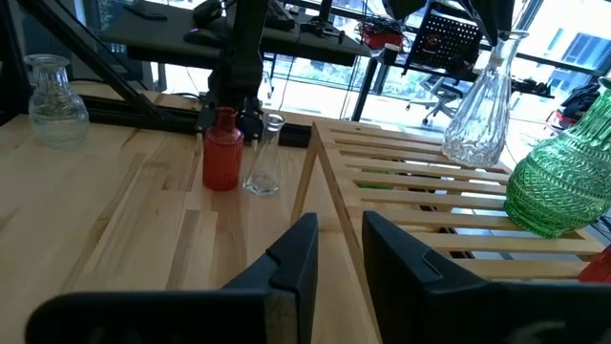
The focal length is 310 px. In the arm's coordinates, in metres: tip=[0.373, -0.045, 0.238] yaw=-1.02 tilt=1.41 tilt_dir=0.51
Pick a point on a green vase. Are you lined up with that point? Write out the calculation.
Green vase: pixel (558, 186)
Where the gripper would land if it went straight down: below the image
Gap right in the image ≈ 0.202 m
Gap up in the image ≈ 0.126 m
Image right, in the arm's axes = (cos(yaw), sin(yaw)) = (cos(-1.02), sin(-1.02)) = (0.523, -0.852)
Image up, in the arm's axes = (-sin(yaw), cos(yaw)) = (0.852, 0.523)
Move = gap right × image right + gap up × image up = 0.202 × (0.523, -0.852) + 0.126 × (0.852, 0.523) = (0.213, -0.106) m
Goal = tip + move = (0.373, -0.045) + (0.213, -0.106) = (0.586, -0.151) m
Length of the move = √(0.213² + (-0.106)²) = 0.238 m
Lined up (within 0.02 m)? 0.238 ≥ 0.02, so no
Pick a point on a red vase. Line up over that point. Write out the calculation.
Red vase: pixel (223, 141)
Where the gripper would land if it went straight down: below the image
Gap right in the image ≈ -0.109 m
Gap up in the image ≈ 0.336 m
Image right, in the arm's axes = (cos(yaw), sin(yaw)) = (cos(-1.02), sin(-1.02)) = (0.523, -0.852)
Image up, in the arm's axes = (-sin(yaw), cos(yaw)) = (0.852, 0.523)
Move = gap right × image right + gap up × image up = -0.109 × (0.523, -0.852) + 0.336 × (0.852, 0.523) = (0.229, 0.269) m
Goal = tip + move = (0.373, -0.045) + (0.229, 0.269) = (0.602, 0.224) m
Length of the move = √(0.229² + 0.269²) = 0.353 m
Lined up before the move (within 0.02 m)? 0.353 ≥ 0.02, so no
